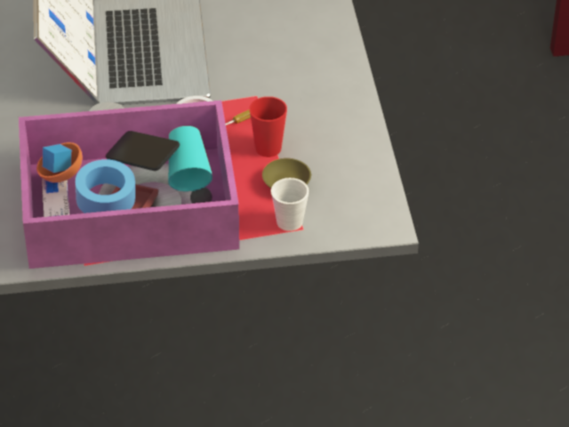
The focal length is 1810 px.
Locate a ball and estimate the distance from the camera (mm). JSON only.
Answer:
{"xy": [201, 196], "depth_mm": 3471}

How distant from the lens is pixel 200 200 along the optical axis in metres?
3.472

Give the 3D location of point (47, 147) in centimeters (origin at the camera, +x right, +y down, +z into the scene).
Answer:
(-46.0, -12.9, 350.6)

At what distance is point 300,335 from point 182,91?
99.5cm

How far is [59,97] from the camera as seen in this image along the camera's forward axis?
3.768 metres

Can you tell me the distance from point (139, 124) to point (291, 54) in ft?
1.483

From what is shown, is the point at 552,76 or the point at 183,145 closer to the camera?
the point at 183,145

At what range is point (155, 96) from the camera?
375.3cm

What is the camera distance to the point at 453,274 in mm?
4702

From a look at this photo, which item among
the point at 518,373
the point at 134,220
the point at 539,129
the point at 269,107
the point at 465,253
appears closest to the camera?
the point at 134,220

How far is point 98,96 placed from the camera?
3.747m

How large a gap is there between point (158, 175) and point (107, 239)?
0.804 feet

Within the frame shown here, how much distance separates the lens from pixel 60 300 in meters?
4.631

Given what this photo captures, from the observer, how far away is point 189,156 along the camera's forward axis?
3.423 m

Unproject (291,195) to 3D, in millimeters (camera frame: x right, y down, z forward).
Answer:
(13, -35, 3492)

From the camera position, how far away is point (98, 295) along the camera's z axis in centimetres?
464.3

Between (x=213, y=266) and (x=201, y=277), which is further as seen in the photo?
(x=201, y=277)

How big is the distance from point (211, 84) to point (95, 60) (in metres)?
0.252
